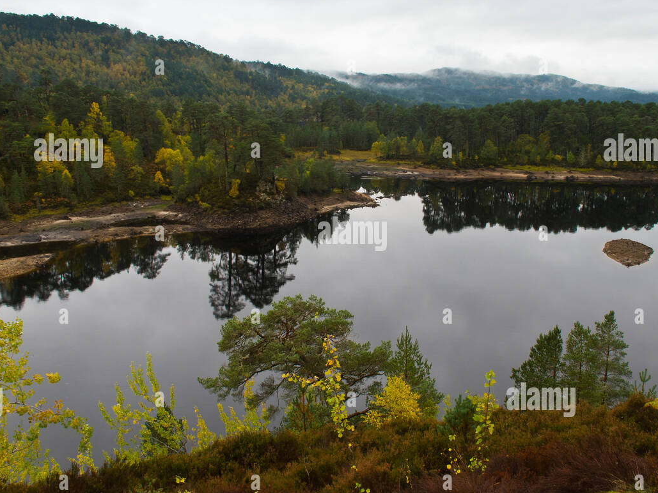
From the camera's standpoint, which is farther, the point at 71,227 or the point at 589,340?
the point at 71,227

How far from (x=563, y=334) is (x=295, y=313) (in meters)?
21.1

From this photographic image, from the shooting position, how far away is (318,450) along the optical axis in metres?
11.8

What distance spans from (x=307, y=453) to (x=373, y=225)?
58.4m

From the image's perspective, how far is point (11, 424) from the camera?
70.7 feet

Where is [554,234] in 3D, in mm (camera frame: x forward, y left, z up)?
(60501, -32881, 1714)

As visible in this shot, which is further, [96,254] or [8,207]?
[8,207]

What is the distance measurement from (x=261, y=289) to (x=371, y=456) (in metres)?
33.1

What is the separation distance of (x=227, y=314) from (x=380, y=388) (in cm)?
1896

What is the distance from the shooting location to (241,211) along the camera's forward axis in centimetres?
6949

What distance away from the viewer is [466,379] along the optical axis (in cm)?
2543

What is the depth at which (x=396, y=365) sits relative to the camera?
66.3 ft

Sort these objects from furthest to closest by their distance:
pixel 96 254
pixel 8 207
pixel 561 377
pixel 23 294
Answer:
1. pixel 8 207
2. pixel 96 254
3. pixel 23 294
4. pixel 561 377

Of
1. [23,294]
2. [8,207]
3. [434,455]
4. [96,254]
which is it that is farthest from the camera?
[8,207]

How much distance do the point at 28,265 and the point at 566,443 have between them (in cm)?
5356

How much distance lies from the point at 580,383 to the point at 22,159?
83381 millimetres

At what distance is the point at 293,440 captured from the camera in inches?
495

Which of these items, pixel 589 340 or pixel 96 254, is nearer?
pixel 589 340

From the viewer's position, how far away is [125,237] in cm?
6018

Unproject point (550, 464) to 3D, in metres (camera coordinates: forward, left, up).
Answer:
(9.02, -4.92, -4.84)

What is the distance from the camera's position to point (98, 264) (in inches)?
1959

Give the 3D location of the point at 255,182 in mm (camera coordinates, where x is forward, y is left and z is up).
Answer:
(73555, 12307, 10692)

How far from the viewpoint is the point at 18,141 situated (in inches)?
2798
